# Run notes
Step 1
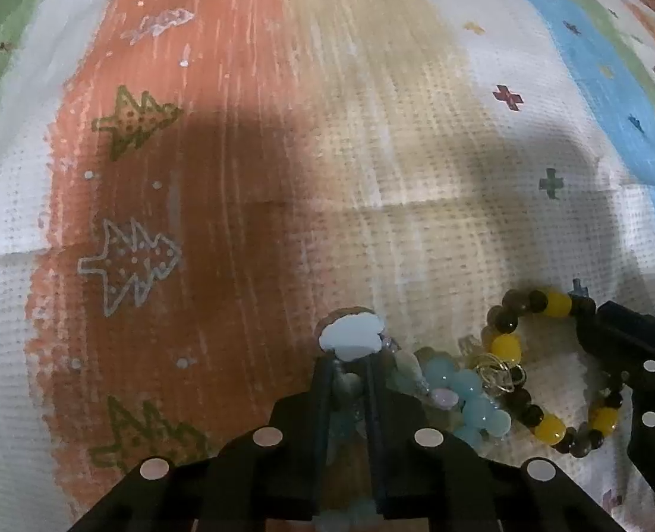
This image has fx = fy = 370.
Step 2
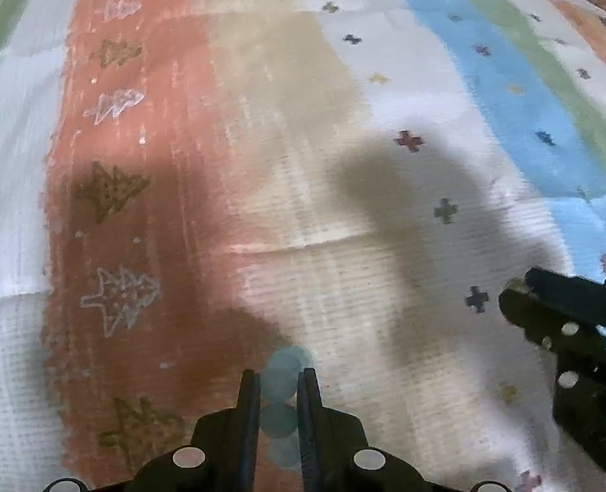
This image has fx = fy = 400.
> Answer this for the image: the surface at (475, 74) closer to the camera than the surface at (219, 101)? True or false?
False.
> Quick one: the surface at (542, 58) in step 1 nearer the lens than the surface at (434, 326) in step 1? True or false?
False.
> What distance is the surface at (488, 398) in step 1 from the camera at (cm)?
About 12.0 centimeters.
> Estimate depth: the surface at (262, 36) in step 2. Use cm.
About 28.8 centimeters.
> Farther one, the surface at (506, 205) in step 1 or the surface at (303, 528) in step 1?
The surface at (506, 205) in step 1.
